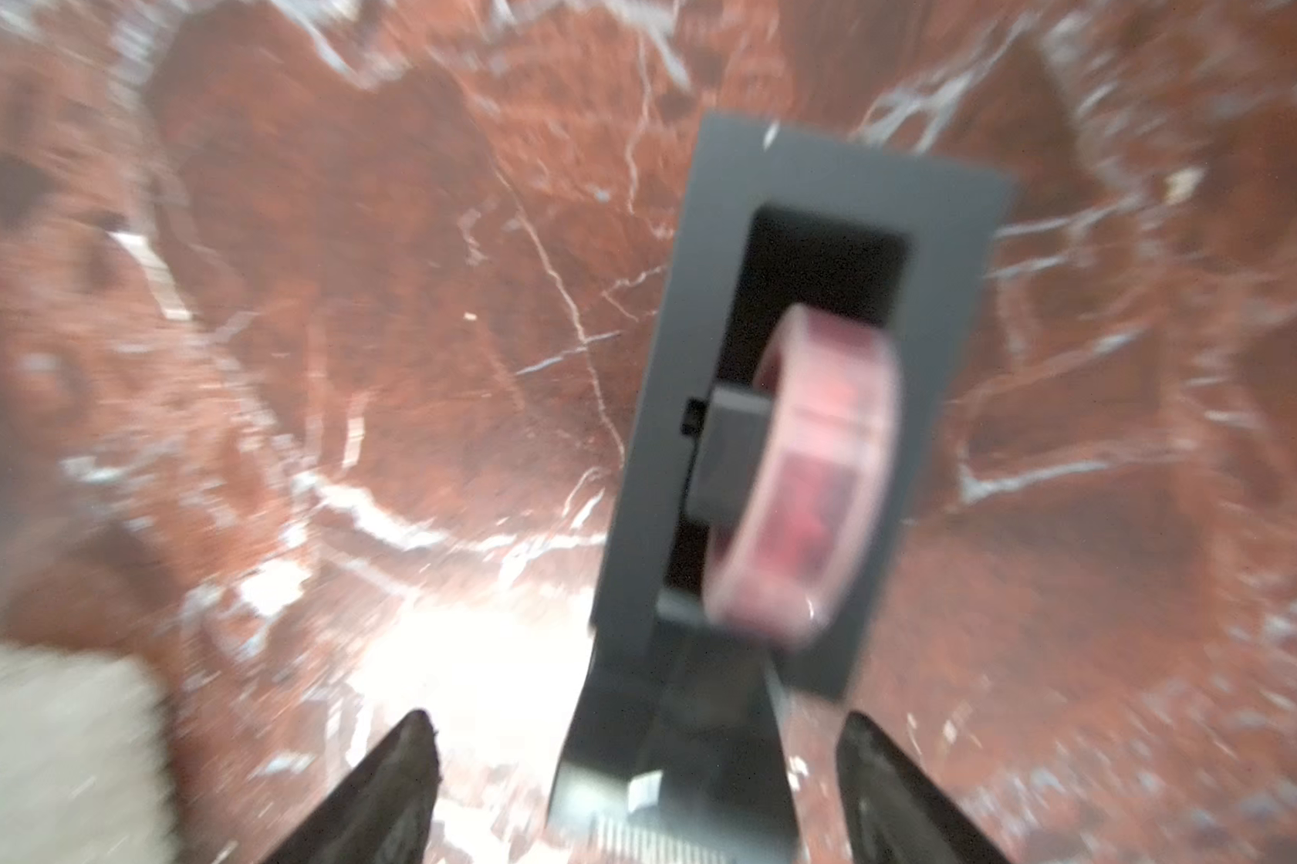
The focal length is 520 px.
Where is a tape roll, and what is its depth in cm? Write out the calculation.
Pixel: (784, 563)
Edge pixels: (763, 636), (851, 320)
Span in the image = √((851 − 763)² + (636 − 320)²) = 328 px
Actual span ≈ 4.4 cm
Distance = focal length × actual span / span in the image = 520 × 4.4 / 328 = 7.0 cm
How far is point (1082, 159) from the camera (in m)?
0.116
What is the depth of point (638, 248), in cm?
13.1
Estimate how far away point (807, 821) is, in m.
0.147
